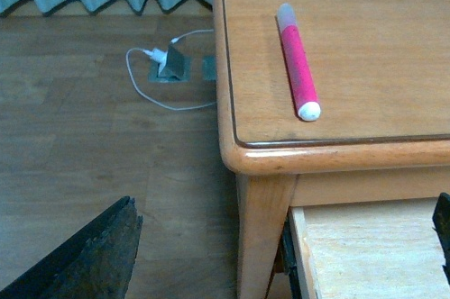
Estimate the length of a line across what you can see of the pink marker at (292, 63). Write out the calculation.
Actual size ≈ 1.7 cm
Endpoints: (285, 65), (307, 60)
Size in the image = √((307 - 285)² + (65 - 60)²) = 23 px
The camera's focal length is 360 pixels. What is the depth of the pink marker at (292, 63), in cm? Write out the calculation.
Depth = focal length · actual size / size in the image = 360 · 1.7 / 23 = 26.6 cm
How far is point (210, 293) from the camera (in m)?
0.67
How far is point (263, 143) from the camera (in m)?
0.23
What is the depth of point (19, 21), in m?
1.23
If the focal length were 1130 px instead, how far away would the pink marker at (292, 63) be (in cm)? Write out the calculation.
Depth = focal length · actual size / size in the image = 1130 · 1.7 / 23 = 83.5 cm
